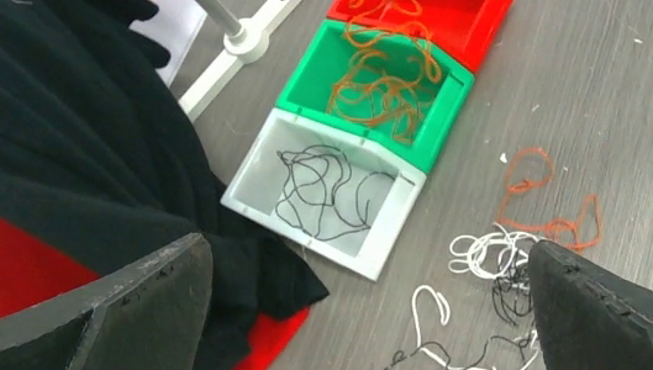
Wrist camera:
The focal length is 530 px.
[request] Estimate the distance from the camera to point (543, 47).
[reply] 56.6 cm
[request] Estimate the distance from the camera to point (638, 197).
[reply] 46.8 cm
[request] Estimate the distance from the camera to point (448, 64).
[reply] 54.7 cm
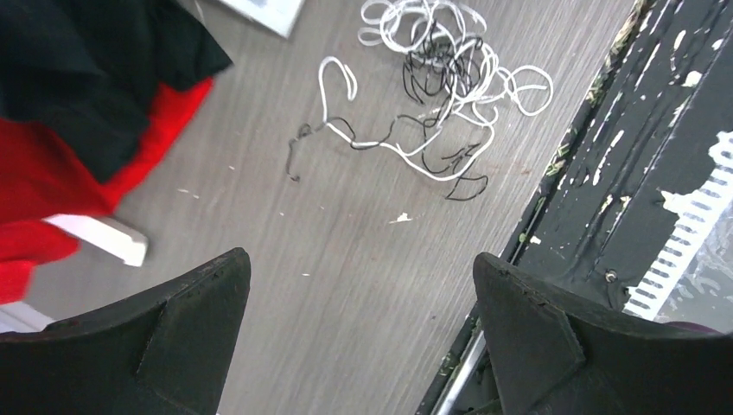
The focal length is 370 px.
[request] Estimate the distance from the camera to point (339, 219).
[reply] 38.3 cm
[request] Estimate the distance from the camera to point (557, 111).
[reply] 32.6 cm
[request] Estimate the distance from the camera to point (34, 198).
[reply] 32.5 cm
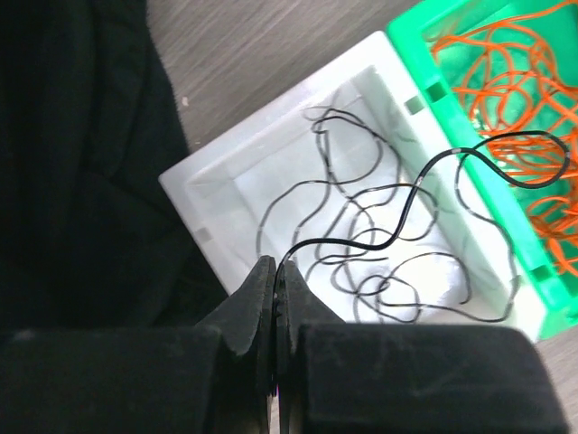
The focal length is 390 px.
[request] Estimate the distance from the camera to point (192, 300).
[reply] 24.8 cm
[request] Estimate the distance from the camera to point (108, 88).
[reply] 22.3 cm
[request] Estimate the distance from the camera to point (153, 383).
[reply] 3.1 cm
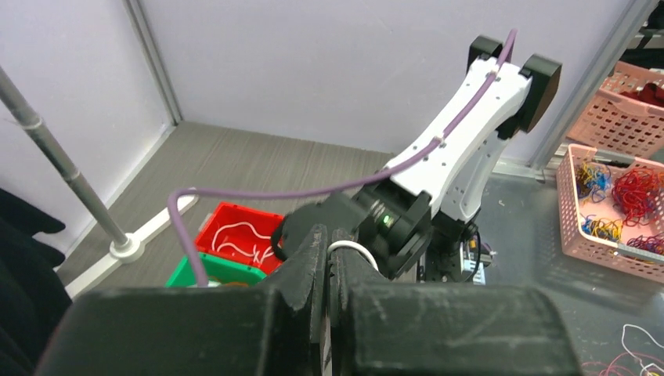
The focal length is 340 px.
[request] Estimate the distance from the camera to point (308, 208).
[reply] 25.4 cm
[request] Estimate the distance from the camera to point (182, 126).
[reply] 98.3 cm
[request] Estimate the distance from the camera to point (661, 139).
[reply] 82.9 cm
